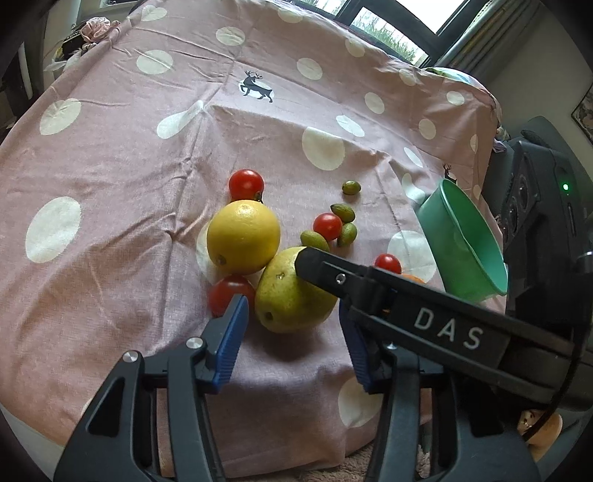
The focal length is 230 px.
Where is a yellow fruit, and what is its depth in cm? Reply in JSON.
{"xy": [244, 231], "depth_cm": 13.7}
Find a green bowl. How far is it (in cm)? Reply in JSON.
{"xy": [464, 246], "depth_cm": 20.6}
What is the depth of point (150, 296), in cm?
10.9
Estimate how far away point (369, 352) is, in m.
0.071
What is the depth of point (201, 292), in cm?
14.3
